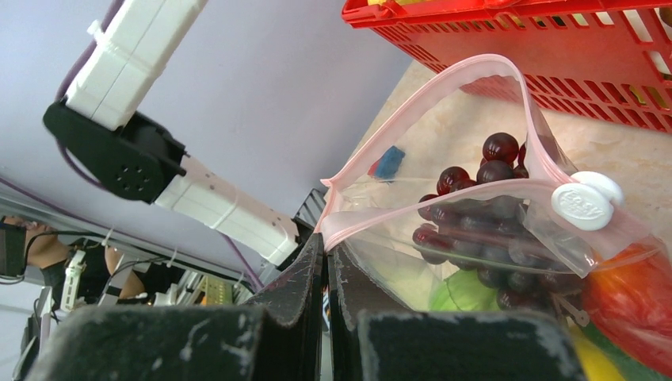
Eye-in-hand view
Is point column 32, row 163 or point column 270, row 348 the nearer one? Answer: point column 270, row 348
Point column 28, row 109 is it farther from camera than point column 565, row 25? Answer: yes
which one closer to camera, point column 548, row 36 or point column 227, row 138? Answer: point column 548, row 36
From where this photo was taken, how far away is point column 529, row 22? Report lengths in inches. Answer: 9.7in
